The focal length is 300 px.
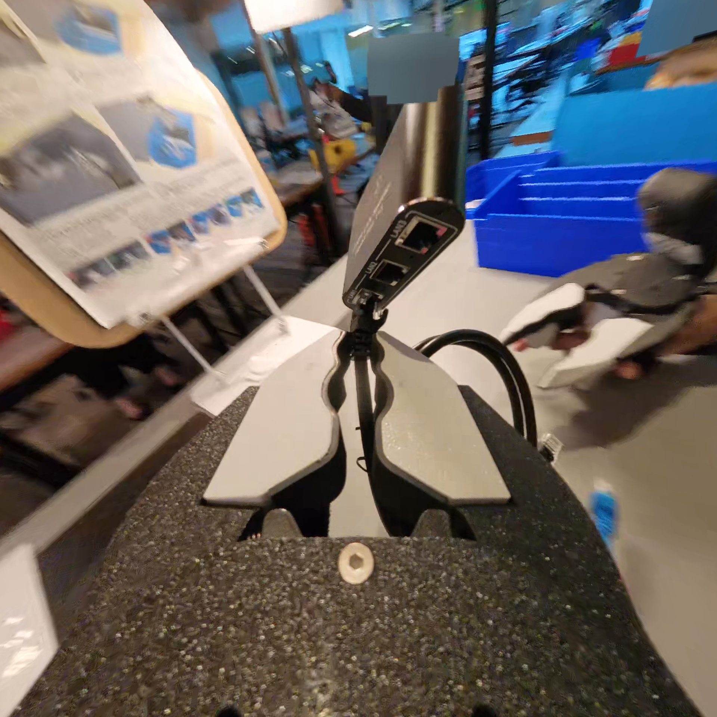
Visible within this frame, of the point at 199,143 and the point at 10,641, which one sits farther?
the point at 199,143

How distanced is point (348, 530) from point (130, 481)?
0.299 meters

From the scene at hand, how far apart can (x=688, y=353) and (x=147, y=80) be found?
0.679 metres

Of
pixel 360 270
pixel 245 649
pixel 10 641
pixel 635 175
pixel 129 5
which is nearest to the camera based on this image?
pixel 245 649

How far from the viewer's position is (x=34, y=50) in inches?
11.83

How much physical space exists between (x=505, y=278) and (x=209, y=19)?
7.460 m

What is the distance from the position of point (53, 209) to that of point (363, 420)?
40.7cm

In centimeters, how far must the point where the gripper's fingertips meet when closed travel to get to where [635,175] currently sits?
64.6

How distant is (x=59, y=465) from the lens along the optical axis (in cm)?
148.8

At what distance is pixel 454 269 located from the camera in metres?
0.583

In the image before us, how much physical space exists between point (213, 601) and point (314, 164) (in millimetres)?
2831

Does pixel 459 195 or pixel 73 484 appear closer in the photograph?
pixel 459 195

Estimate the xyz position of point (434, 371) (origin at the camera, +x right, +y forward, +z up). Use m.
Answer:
(0.025, 0.101, -0.004)

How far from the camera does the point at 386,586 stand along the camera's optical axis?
47 millimetres

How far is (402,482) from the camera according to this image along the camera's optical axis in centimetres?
6.8

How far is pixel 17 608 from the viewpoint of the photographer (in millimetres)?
300

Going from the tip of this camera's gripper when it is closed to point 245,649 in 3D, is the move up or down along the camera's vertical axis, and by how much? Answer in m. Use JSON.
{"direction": "down", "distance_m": 0.049}

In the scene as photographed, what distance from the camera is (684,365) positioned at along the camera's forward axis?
333mm

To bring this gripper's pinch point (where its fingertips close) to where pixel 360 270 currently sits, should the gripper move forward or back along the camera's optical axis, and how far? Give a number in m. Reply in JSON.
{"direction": "back", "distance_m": 0.035}

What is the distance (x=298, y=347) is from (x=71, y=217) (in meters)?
0.306

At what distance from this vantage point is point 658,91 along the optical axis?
64.2cm

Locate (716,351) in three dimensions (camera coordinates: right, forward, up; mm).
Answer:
(377, 317, 7)

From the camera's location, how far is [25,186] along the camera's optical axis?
29.3cm

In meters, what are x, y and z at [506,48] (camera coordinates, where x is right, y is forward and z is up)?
(2.272, 4.627, 4.765)

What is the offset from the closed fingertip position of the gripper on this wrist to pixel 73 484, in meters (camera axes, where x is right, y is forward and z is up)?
(-0.381, 0.259, -0.179)

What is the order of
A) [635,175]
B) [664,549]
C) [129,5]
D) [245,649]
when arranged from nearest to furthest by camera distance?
[245,649] → [664,549] → [129,5] → [635,175]

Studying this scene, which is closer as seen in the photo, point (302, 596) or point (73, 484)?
point (302, 596)
